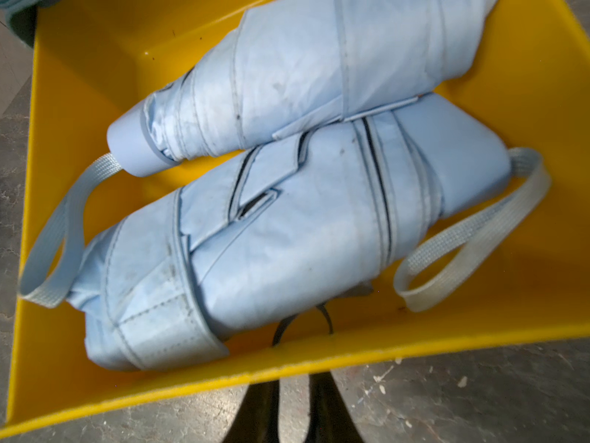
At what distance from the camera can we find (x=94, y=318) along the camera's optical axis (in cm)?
9.0

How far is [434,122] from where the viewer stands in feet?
0.285

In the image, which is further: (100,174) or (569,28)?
(100,174)

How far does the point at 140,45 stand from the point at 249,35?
0.132 metres

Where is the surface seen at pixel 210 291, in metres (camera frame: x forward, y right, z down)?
(0.082, -0.028, 0.022)

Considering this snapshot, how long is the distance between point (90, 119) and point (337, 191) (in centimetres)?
14.1

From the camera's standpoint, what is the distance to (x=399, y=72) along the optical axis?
8.5cm

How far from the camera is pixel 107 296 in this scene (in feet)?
0.293

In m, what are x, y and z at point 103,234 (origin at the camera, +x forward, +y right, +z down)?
(0.104, -0.080, 0.005)

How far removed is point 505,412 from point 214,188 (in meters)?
0.194

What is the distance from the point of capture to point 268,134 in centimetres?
9.7

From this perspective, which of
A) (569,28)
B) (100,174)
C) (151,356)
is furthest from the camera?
(100,174)

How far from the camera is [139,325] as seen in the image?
84 millimetres

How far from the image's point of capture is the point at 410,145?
85 mm

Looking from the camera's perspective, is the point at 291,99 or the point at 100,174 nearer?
the point at 291,99

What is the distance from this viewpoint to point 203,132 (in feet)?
0.333

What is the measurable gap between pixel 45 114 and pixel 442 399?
0.253 m
